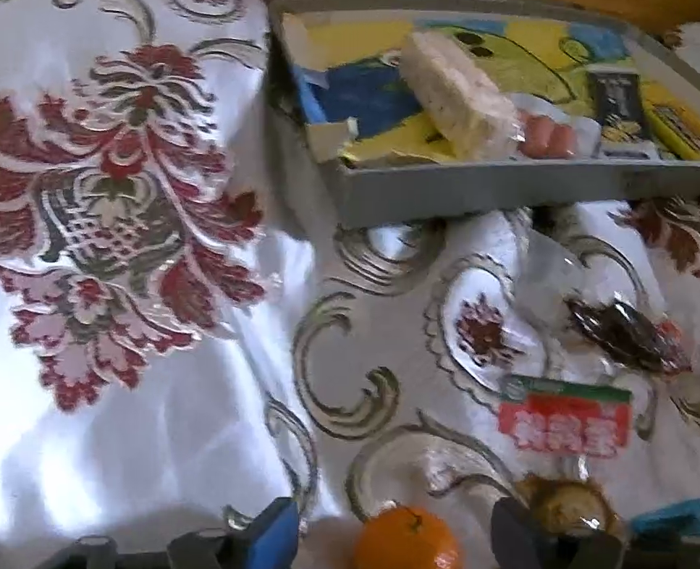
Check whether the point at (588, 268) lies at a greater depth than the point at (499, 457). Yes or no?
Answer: Yes
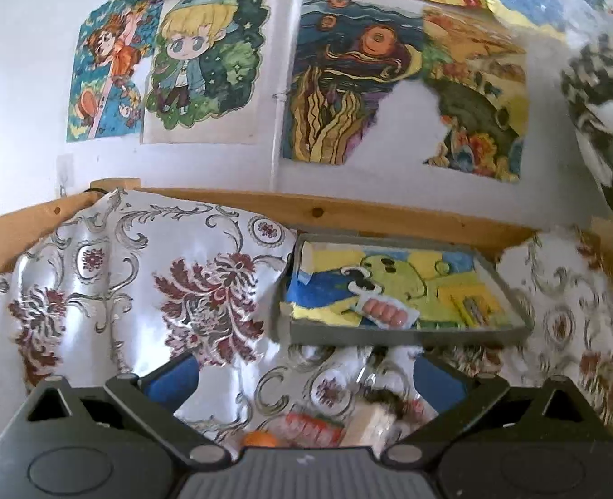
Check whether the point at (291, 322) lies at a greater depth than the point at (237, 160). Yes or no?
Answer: No
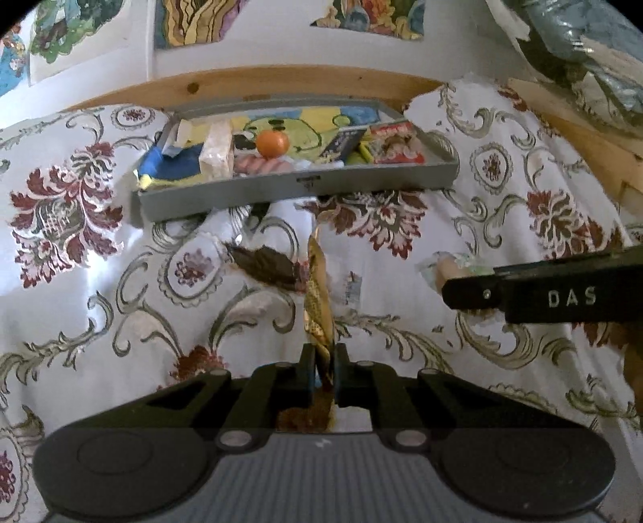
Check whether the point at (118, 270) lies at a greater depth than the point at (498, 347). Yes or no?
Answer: Yes
